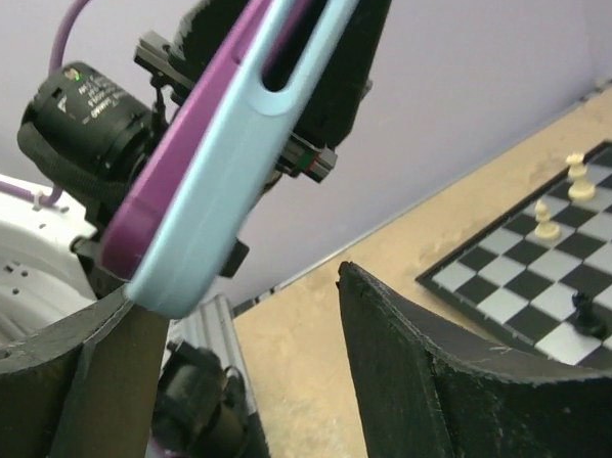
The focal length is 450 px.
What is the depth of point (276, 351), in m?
0.597
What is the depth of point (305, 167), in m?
0.154
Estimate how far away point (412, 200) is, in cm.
76.1
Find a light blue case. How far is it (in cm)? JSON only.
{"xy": [258, 112], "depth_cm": 6.9}
